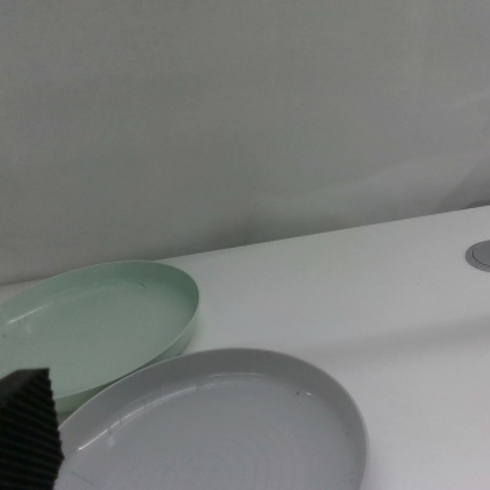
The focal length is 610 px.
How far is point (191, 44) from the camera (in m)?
0.54
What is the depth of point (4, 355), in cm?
48.8
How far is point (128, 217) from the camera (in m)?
0.60
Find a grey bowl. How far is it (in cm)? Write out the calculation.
Pixel: (208, 429)
Edge pixels: (68, 419), (361, 419)
Size in the image = 361 - 68 = 293 px
True size ≈ 17.5 cm
Distance from the camera = focal length · true size / size in the image = 610 · 17.5 / 293 = 36.4 cm
